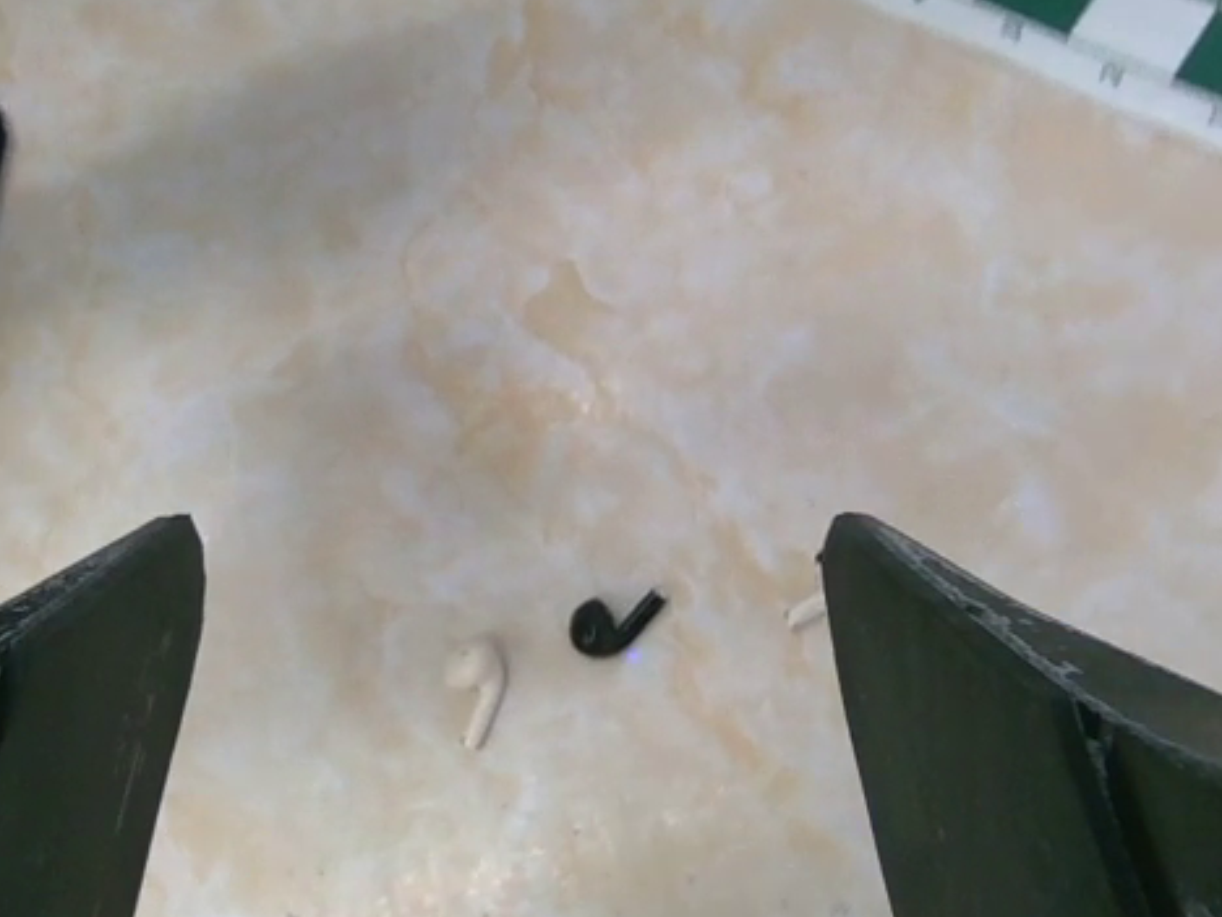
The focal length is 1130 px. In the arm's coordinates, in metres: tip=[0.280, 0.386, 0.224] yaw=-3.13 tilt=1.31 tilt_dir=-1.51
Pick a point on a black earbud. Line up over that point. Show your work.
Black earbud: pixel (601, 636)
Going straight down, the gripper lands at: (654, 747)
Error right in the image ≈ -0.015 m
Error up in the image ≈ 0.032 m
Image right, in the arm's axes = (cos(yaw), sin(yaw)) = (cos(-3.13), sin(-3.13)) = (-1.000, -0.012)
Image up, in the arm's axes = (-sin(yaw), cos(yaw)) = (0.012, -1.000)
Move = error right * image right + error up * image up = -0.015 * (-1.000, -0.012) + 0.032 * (0.012, -1.000) = (0.015, -0.032) m
Target = tip + move = (0.280, 0.386) + (0.015, -0.032) = (0.295, 0.354) m
Length of the move = sqrt(0.015^2 + (-0.032)^2) = 0.035 m
Lined up before the move (within 0.02 m)? 0.035 >= 0.02, so no
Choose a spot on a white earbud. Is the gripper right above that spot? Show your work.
White earbud: pixel (476, 662)
Going straight down, the gripper lands at: (654, 747)
Error right in the image ≈ -0.053 m
Error up in the image ≈ 0.025 m
Image right, in the arm's axes = (cos(yaw), sin(yaw)) = (cos(-3.13), sin(-3.13)) = (-1.000, -0.012)
Image up, in the arm's axes = (-sin(yaw), cos(yaw)) = (0.012, -1.000)
Move = error right * image right + error up * image up = -0.053 * (-1.000, -0.012) + 0.025 * (0.012, -1.000) = (0.053, -0.024) m
Target = tip + move = (0.280, 0.386) + (0.053, -0.024) = (0.333, 0.362) m
Length of the move = sqrt(0.053^2 + (-0.024)^2) = 0.058 m
Lined up (within 0.02 m)? 0.058 >= 0.02, so no
